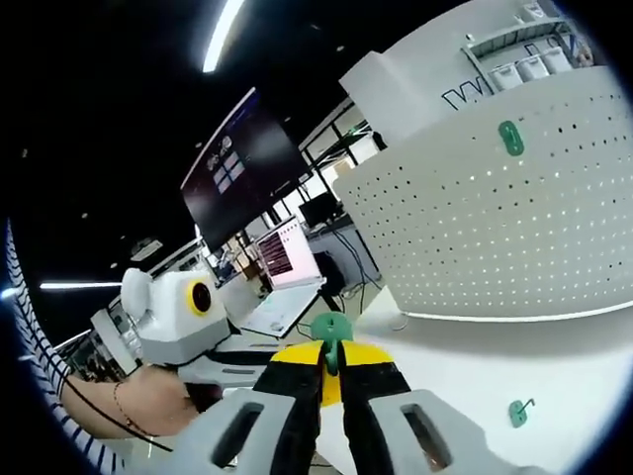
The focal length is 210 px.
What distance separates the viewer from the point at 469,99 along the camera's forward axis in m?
1.58

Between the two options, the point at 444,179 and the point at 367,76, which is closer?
the point at 444,179

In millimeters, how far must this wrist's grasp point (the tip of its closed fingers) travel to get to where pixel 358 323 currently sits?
495

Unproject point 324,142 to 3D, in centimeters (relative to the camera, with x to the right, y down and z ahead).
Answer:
(-9.2, -215.2, 413.5)

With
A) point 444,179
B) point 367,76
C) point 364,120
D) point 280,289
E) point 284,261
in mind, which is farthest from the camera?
point 364,120

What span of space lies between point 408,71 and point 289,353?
292.8 centimetres

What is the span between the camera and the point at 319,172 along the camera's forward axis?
4684 mm

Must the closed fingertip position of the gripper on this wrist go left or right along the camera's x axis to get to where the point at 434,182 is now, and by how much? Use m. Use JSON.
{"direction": "right", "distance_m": 0.146}

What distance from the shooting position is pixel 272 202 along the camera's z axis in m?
0.61

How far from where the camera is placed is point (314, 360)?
8.0 cm

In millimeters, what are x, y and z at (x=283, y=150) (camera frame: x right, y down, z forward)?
(-125, -253, 524)

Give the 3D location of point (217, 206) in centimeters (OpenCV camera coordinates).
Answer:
(-42.7, -14.1, 70.9)

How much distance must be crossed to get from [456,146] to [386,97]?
263.7 centimetres

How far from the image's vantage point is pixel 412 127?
2.17 meters

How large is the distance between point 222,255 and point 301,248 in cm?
470.7

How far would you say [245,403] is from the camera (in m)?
0.05

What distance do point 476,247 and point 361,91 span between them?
9.417 feet

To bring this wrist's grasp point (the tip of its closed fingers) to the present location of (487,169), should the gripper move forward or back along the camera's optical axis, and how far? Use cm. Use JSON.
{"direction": "forward", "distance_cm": 7.8}

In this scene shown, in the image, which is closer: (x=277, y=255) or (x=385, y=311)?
(x=385, y=311)

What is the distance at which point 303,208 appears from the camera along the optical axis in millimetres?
3010

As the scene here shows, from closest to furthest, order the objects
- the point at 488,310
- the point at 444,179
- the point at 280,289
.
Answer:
the point at 444,179, the point at 488,310, the point at 280,289

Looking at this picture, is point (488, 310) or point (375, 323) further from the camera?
point (375, 323)

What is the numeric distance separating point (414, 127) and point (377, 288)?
2.07 meters

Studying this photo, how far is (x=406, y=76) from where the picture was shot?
1.84 m

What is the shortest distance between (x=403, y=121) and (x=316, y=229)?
197.8 centimetres

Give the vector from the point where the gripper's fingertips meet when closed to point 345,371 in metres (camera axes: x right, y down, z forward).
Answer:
(-0.005, -0.004, -0.055)

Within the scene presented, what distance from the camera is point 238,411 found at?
45 mm
